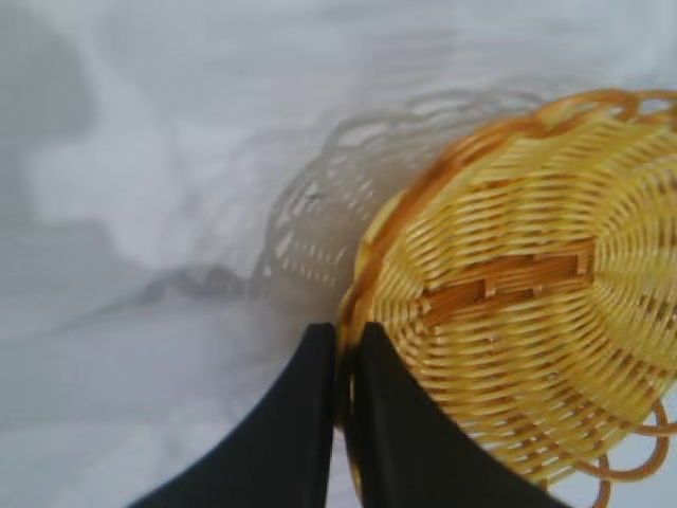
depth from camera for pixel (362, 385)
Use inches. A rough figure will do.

4 inches

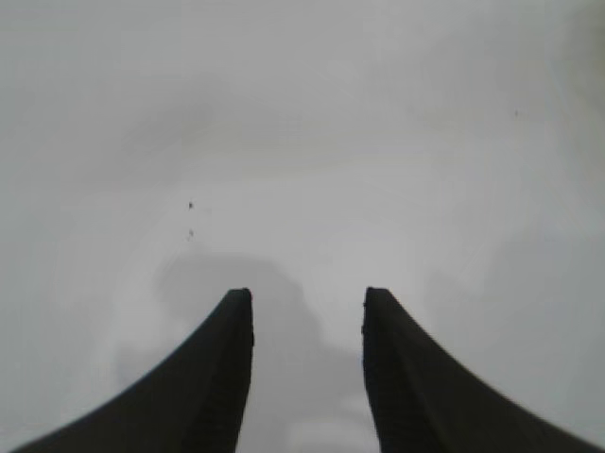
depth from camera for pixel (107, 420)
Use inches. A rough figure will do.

3 inches

